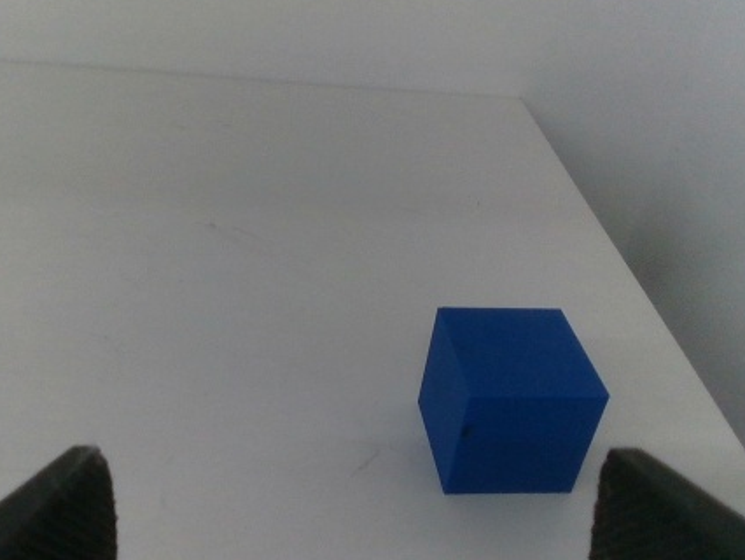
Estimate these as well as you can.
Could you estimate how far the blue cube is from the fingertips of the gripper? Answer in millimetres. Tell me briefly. Measured at the fingertips, my distance to the blue cube is 164 millimetres.
